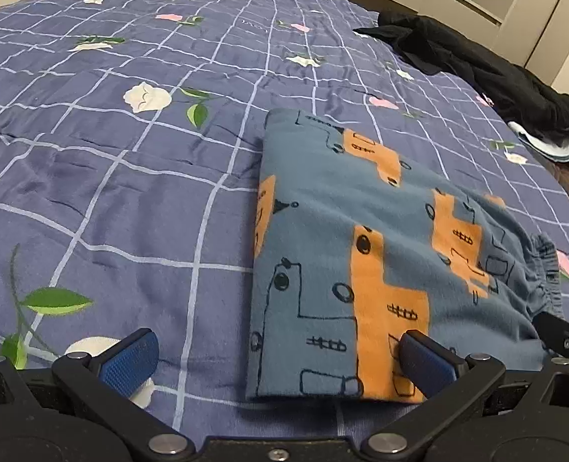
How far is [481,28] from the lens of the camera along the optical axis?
5.198ft

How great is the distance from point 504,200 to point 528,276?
0.560 feet

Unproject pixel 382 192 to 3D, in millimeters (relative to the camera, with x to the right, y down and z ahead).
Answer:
(55, -22, 205)

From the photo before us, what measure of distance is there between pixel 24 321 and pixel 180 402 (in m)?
0.07

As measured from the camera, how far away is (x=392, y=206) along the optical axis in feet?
0.65

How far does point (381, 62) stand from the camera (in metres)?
0.61

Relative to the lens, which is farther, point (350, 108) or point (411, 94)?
point (411, 94)

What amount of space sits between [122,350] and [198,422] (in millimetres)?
41

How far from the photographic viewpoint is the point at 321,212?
0.575ft

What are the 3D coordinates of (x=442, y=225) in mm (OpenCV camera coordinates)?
(93, -4, 208)

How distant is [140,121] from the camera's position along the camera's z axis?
254 millimetres

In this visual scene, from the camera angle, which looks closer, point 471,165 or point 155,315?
point 155,315

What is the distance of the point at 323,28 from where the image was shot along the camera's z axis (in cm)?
71.1

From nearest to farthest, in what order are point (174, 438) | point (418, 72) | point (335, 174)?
point (174, 438) < point (335, 174) < point (418, 72)

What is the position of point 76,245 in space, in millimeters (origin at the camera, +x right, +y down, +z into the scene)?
(-102, 6, 163)

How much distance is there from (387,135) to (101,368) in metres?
0.32

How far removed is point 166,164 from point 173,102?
0.278ft

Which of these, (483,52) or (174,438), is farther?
(483,52)

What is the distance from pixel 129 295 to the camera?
0.15 metres

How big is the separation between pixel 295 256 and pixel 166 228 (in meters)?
0.07

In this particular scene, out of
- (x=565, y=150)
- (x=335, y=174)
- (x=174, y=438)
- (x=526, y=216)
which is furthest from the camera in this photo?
(x=565, y=150)

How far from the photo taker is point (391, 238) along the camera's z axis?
0.17 meters

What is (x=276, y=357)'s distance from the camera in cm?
13.3
